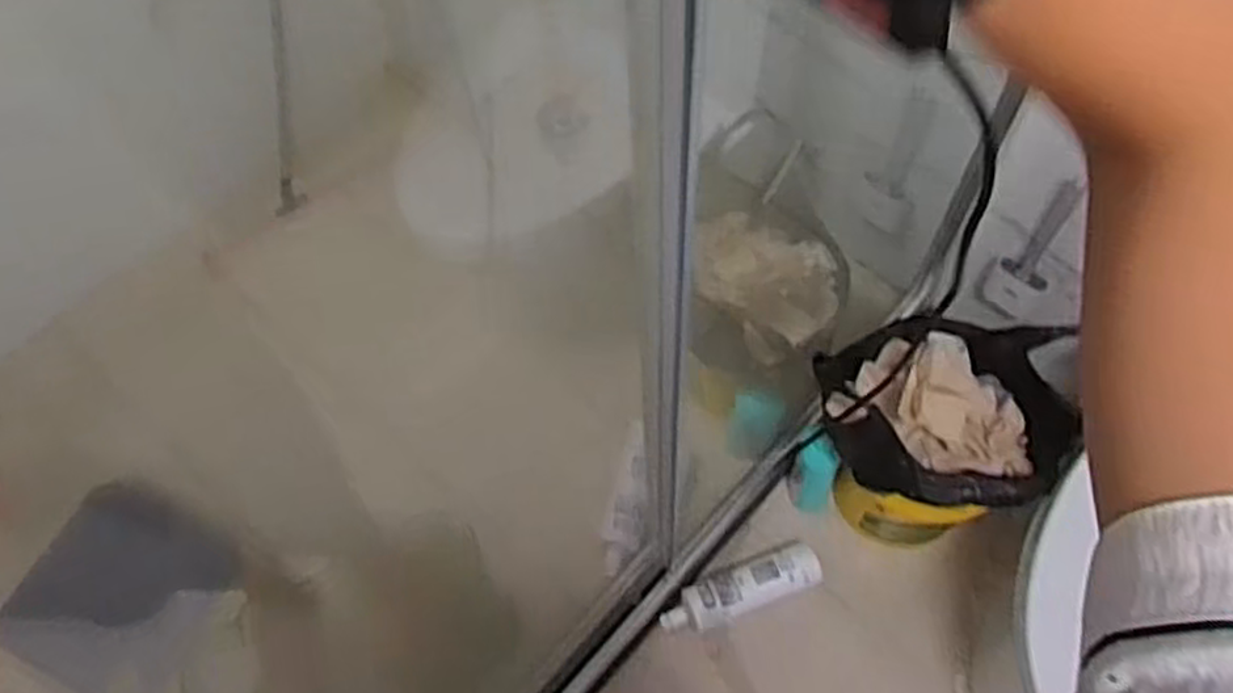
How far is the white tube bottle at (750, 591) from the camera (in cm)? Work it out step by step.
Endpoints: (659, 624), (817, 556)
True size: about 28.5 cm
Size in pixels = sqrt((817 - 659)^2 + (624 - 556)^2) = 172 px
Focal length: about 940 px
Distance = focal length * true size / size in pixels = 940 * 28.5 / 172 = 155.8 cm
